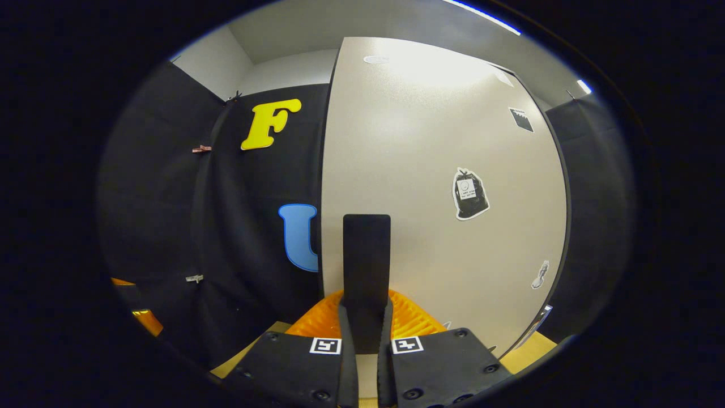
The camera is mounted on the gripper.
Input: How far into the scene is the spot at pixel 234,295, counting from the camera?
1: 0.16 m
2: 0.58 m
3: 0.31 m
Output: 2
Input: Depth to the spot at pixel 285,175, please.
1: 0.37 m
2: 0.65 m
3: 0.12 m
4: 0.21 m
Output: 2
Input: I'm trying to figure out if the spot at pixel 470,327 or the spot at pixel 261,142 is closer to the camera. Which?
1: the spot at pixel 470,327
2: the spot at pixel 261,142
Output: 1
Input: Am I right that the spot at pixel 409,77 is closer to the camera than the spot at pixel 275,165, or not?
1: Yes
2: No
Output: 1
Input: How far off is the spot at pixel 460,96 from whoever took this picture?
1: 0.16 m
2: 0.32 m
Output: 1
